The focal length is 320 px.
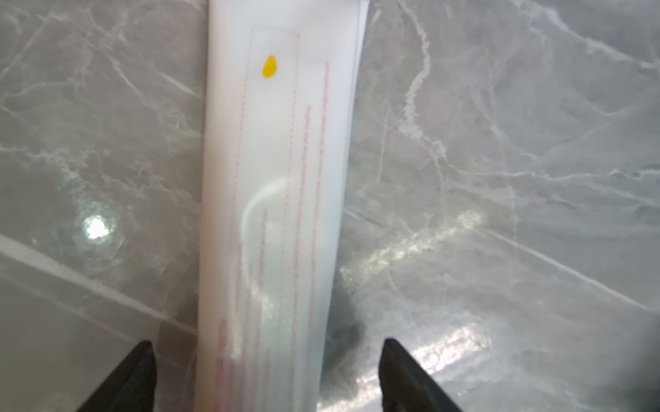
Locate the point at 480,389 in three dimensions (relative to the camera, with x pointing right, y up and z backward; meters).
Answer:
(0.049, -0.057, -0.125)

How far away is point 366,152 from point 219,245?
54 mm

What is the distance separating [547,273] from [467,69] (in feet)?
0.230

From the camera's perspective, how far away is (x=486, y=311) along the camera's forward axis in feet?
0.404

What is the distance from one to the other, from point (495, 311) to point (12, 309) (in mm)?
154

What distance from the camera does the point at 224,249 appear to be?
93 mm

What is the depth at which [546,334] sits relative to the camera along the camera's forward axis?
0.129 metres

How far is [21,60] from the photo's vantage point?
79 millimetres

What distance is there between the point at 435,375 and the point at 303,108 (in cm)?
9.3

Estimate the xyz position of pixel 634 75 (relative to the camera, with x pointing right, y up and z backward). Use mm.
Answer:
(103, 44, -129)

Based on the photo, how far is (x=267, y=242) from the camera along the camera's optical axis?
0.094 metres

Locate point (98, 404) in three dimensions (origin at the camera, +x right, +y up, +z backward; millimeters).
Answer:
(-50, -40, -66)

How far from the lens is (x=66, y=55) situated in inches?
3.23

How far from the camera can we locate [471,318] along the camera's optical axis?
122mm

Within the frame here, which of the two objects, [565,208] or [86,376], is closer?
[86,376]

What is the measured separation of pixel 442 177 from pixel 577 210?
4.9cm

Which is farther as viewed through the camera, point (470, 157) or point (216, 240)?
point (470, 157)

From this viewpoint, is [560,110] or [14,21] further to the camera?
[560,110]

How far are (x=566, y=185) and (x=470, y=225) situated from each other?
0.037 metres

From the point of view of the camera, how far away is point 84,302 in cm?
9.1

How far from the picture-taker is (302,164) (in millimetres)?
96
